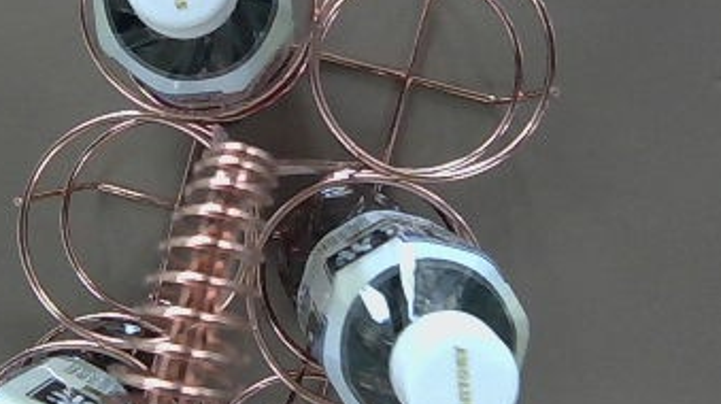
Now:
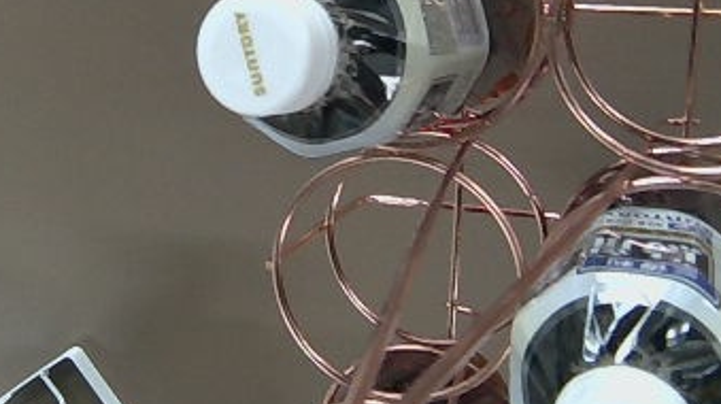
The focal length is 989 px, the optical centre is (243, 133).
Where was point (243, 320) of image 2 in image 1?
out of view
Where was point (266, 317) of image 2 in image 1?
out of view
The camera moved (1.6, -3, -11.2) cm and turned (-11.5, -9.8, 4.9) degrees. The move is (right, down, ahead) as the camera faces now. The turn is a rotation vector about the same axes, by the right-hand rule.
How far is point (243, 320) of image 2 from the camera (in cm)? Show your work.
Same point in image 1: out of view, so can't triangulate
Depth by eye ≈ 60.3 cm
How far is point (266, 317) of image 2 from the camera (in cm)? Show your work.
Same point in image 1: out of view, so can't triangulate
Depth by eye ≈ 59.9 cm
